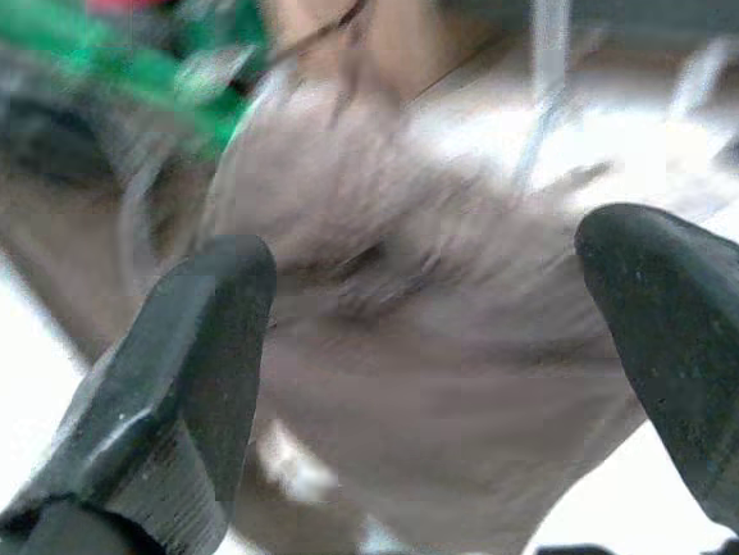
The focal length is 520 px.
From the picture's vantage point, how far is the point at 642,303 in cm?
8.2

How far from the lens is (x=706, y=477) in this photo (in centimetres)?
6.9

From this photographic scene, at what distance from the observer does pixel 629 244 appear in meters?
0.085

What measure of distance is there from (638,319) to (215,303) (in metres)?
0.067

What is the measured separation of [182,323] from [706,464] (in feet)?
0.235

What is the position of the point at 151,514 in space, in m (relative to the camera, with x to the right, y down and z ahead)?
(-0.027, 0.030, 0.066)

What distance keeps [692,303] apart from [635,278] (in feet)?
0.050

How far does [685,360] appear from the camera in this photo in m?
0.071

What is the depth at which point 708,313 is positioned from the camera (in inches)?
2.57

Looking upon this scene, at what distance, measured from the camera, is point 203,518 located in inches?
2.78

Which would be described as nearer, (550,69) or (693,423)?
(693,423)

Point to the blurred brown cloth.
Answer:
(405,289)

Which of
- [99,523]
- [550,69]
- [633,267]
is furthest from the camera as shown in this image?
[550,69]

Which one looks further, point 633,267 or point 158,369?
point 633,267

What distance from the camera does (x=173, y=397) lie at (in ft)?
0.202

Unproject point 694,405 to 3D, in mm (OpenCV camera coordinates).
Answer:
(45, 17, 69)

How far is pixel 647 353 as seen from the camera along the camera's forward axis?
3.22 inches
